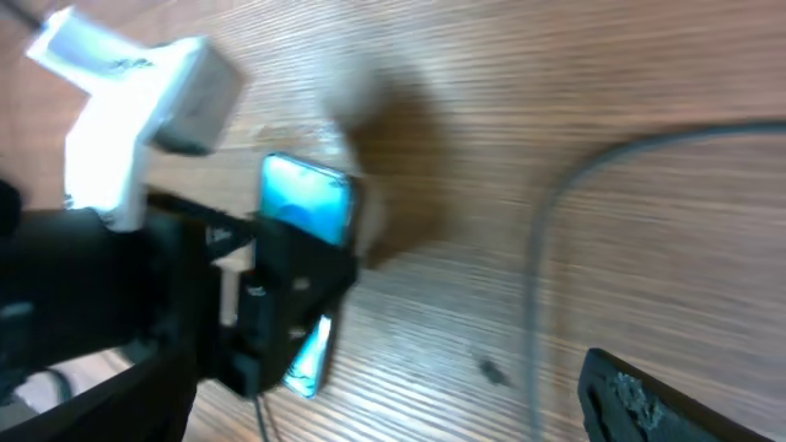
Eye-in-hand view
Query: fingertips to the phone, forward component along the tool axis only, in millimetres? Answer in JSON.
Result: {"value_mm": 139}
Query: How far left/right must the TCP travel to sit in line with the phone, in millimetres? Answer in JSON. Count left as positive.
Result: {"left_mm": 47}
